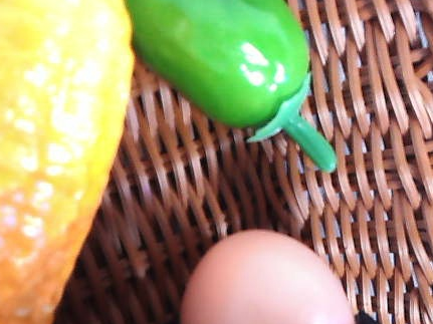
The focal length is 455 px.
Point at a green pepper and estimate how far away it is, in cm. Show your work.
Location: (219, 39)
Edges: (174, 85), (309, 53)
Size in pixels = √((309 − 174)² + (85 − 53)²) = 139 px
Real size ≈ 3.1 cm
Depth = focal length × real size / size in pixels = 455 × 3.1 / 139 = 10.1 cm
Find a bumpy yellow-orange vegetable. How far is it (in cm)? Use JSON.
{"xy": [25, 175], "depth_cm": 7.4}
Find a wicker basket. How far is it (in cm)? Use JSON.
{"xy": [405, 197], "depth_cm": 12.2}
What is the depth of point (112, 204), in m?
0.122
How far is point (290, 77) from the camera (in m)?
0.100
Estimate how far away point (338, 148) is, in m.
0.124
